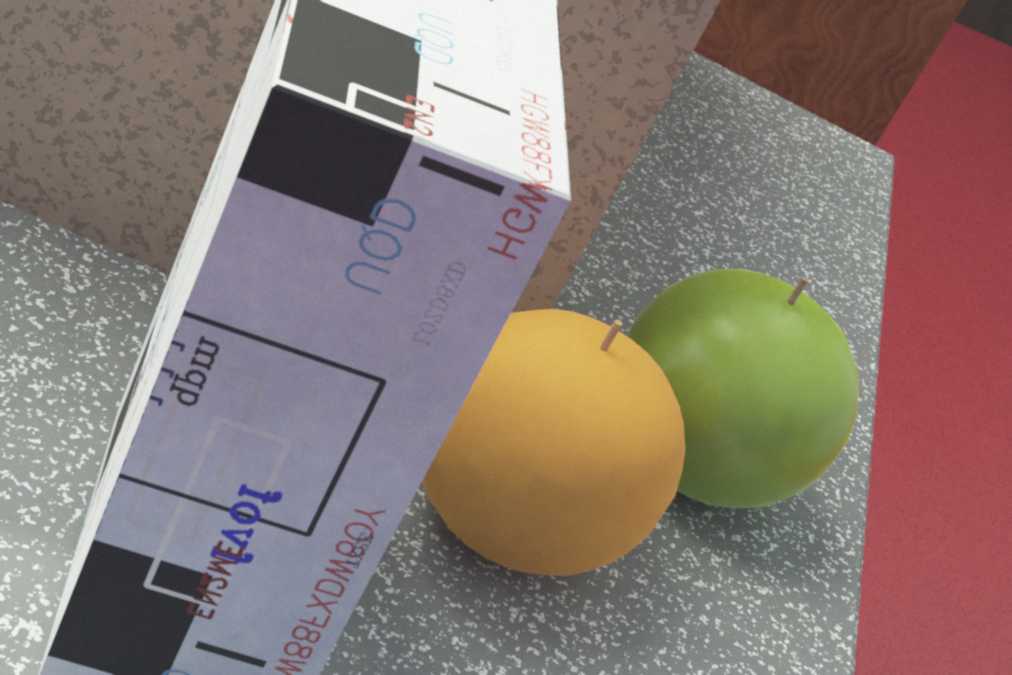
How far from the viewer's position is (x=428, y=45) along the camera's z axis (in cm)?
35.9

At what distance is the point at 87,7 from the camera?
51.5 centimetres

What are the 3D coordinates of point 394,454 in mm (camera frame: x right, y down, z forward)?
(-24, 26, 369)

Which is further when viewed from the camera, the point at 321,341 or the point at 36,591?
the point at 36,591

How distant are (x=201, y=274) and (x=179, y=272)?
8.0 centimetres

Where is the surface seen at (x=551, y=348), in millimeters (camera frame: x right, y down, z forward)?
(13, 3, 485)

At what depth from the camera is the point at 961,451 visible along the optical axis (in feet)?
7.83

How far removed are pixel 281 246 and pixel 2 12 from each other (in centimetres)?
22.8

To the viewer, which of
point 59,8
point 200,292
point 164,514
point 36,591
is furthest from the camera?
point 59,8

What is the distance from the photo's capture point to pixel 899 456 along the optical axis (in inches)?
90.69

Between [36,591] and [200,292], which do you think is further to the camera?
[36,591]

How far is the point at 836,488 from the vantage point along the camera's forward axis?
0.63 meters

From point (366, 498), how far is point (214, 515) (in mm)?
35

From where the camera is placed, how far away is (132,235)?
556 mm

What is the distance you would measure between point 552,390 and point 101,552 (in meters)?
0.14

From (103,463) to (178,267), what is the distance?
0.07 meters

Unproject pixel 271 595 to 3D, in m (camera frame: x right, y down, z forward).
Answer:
(-0.055, 0.060, 0.393)

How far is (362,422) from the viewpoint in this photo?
1.194ft

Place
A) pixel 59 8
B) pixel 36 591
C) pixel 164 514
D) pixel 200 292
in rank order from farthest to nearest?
1. pixel 59 8
2. pixel 36 591
3. pixel 164 514
4. pixel 200 292

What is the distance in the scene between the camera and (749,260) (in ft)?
2.46

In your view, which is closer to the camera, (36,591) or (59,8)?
(36,591)

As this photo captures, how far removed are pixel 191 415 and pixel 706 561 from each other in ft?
0.81

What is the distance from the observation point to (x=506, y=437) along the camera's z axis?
18.65 inches
